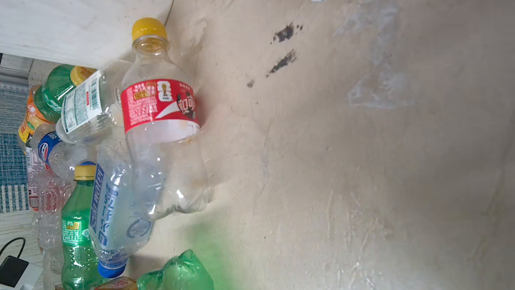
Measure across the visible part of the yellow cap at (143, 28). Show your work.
True span ≈ 2.7 cm
Edges: (132, 29), (164, 27)
Span in the image = sqrt((164 - 132)^2 + (29 - 27)^2) = 32 px
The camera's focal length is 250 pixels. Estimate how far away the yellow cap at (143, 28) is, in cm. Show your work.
Depth = focal length * true span / span in the image = 250 * 2.7 / 32 = 21.1 cm
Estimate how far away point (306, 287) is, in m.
0.166
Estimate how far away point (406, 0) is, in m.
0.125
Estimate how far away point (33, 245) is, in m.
0.688
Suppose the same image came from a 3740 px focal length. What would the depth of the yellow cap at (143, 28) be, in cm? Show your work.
Depth = focal length * true span / span in the image = 3740 * 2.7 / 32 = 315.6 cm
